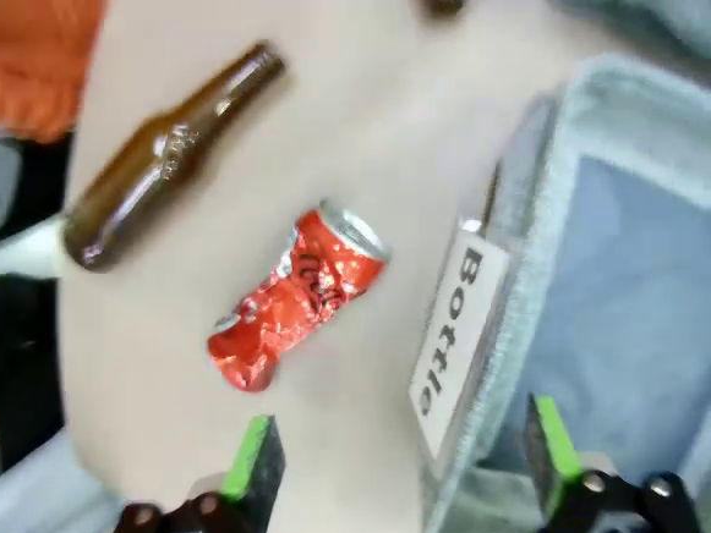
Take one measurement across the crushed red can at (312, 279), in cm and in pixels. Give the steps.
Actual size ≈ 12.4 cm
Opposite edges: (231, 381), (360, 220)
Size in pixels = √((360 - 231)² + (381 - 220)²) = 206 px
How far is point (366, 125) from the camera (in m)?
0.253
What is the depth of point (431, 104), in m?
0.240
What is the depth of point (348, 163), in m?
0.262
